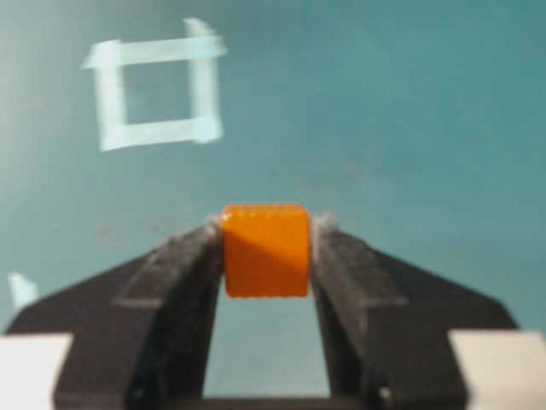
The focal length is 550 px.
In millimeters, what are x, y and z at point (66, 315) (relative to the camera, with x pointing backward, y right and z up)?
(-88, -32, -16)

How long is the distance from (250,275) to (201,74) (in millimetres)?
195

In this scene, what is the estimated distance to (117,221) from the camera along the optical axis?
320 millimetres

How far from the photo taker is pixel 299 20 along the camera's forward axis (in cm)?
32.0

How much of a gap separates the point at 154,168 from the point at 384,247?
14.2 centimetres

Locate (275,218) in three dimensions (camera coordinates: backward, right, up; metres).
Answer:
(-0.150, 0.002, -0.001)

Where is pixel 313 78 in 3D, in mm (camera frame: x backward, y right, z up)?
(-322, 26, 78)

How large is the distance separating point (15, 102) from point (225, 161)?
0.123m

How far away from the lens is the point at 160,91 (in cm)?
31.8

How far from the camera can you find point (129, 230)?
12.64 inches

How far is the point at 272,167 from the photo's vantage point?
0.324 m

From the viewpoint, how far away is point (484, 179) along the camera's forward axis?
330 millimetres

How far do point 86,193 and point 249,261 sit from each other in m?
0.195

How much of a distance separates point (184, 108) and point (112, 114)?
41 millimetres

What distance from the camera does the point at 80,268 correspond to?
320 millimetres

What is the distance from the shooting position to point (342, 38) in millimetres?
322

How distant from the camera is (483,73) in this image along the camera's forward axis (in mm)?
328

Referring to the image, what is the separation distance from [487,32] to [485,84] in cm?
3.0
